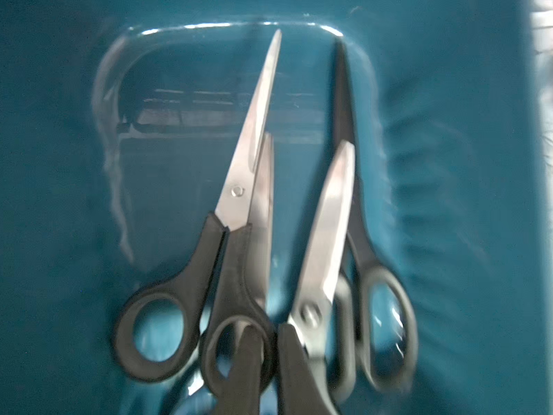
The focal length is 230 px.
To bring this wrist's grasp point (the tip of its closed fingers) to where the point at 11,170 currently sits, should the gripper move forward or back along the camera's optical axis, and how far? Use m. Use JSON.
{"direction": "back", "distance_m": 0.027}

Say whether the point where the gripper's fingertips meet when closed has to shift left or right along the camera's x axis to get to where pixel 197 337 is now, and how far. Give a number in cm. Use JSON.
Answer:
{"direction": "left", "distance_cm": 2.9}

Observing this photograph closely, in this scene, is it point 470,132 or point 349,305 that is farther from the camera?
point 349,305

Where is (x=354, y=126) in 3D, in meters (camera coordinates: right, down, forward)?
(0.040, -0.039, 0.120)

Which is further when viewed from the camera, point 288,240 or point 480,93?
point 288,240

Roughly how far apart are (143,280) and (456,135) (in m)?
0.153

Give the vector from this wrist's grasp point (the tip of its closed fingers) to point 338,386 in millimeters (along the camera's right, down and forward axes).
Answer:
(29, 29, 14)

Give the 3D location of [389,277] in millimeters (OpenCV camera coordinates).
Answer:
(56, 33, 117)

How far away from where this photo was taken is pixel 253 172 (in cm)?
10.3

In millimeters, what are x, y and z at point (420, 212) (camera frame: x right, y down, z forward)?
(70, 3, 114)

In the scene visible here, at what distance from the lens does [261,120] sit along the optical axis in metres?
0.104

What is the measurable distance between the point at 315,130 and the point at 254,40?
0.051 metres

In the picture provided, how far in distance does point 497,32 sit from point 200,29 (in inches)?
4.63

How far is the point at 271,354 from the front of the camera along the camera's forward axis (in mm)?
74

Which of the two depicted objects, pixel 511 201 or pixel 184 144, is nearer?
pixel 511 201

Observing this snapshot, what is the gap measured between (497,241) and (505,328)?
33 mm

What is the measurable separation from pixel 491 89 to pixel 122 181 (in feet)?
0.503

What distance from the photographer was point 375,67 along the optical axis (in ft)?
0.391

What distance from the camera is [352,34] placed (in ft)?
0.387

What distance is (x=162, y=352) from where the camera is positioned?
0.367 ft

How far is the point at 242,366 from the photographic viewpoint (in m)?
0.061

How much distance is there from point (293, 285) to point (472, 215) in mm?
85

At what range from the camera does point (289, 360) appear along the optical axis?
0.069m

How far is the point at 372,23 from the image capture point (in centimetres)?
11.0

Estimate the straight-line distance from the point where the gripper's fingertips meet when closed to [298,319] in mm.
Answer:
11
